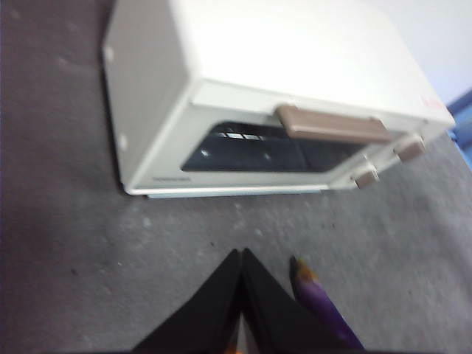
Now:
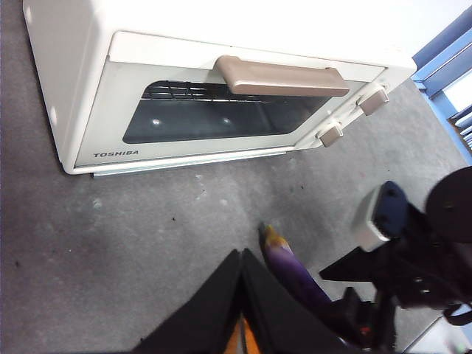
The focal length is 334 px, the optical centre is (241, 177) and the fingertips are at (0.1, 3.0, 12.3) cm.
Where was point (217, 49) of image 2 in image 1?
[279, 98]
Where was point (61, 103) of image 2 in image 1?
[134, 133]
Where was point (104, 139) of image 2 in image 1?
[165, 166]
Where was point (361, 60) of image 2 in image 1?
[403, 113]
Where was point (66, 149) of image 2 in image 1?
[131, 172]
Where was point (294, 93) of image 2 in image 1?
[339, 138]
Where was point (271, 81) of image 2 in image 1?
[322, 127]
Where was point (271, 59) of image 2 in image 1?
[324, 109]
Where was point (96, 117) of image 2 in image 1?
[164, 147]
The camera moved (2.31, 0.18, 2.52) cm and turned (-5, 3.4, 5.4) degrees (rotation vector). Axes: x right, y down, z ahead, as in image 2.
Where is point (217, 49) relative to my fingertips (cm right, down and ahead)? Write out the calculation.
Same point in image 1: (279, 98)
Lens distortion: small
With the camera's turn undone = (279, 98) rotated by (5, -3.4, -5.4) degrees = (251, 65)
Parallax in x = 251 - 217 = 34 px
Pixels from centre = 251 - 241 = 10 px
Depth = (focal length · move right - pixels from centre · move ahead) / parallax = (334 · 2.31 - 10 · 2.52) / 34 = (771.54 - 25.2) / 34 = 746.34 / 34 = 22.0 cm
Right of the camera = (x - centre x) · depth / focal length = (217 - 241) · 22.0 / 334 = -1.6 cm
Down from the camera = (y - centre y) · depth / focal length = (49 - 177) · 22.0 / 334 = -8.4 cm
Offset = (right, down, depth) - fingertips = (-1.6, -8.4, 22.0) - (0.1, 3.0, 12.3) = (-1.7, -11.4, 9.7) cm
Between the fingers? no
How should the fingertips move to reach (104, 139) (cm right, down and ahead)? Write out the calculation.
Same point in image 1: (165, 166)
Lens distortion: small
With the camera's turn undone = (165, 166) rotated by (5, -3.4, -5.4) degrees = (141, 145)
Parallax in x = 141 - 104 = 37 px
Pixels from centre = 141 - 241 = -100 px
Depth = (focal length · move right - pixels from centre · move ahead) / parallax = (334 · 2.31 - (-100) · 2.52) / 37 = (771.54 - (-252)) / 37 = 1023.54 / 37 = 27.7 cm
Right of the camera = (x - centre x) · depth / focal length = (104 - 241) · 27.7 / 334 = -11.4 cm
Down from the camera = (y - centre y) · depth / focal length = (139 - 177) · 27.7 / 334 = -3.2 cm
Offset = (right, down, depth) - fingertips = (-11.4, -3.2, 27.7) - (0.1, 3.0, 12.3) = (-11.5, -6.2, 15.4) cm
Between the fingers? no
